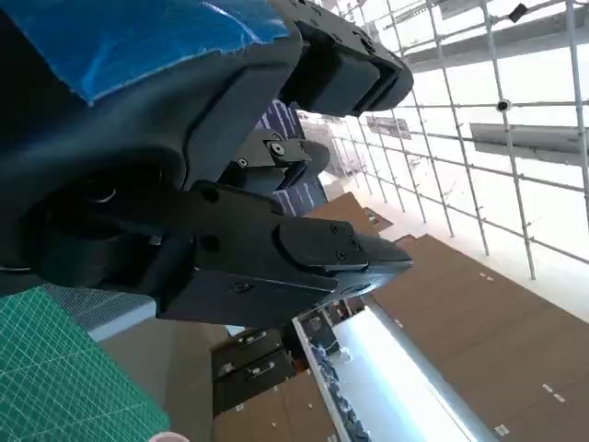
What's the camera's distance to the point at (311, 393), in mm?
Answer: The point at (311, 393) sits about 2232 mm away.
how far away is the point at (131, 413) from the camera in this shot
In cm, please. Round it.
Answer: Looks like 44 cm.
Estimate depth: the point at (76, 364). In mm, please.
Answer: The camera is 387 mm from the point at (76, 364).
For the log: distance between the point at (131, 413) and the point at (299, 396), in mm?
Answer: roughly 2004 mm
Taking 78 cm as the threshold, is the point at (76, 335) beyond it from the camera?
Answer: no
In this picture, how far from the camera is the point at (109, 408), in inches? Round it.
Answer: 16 in.
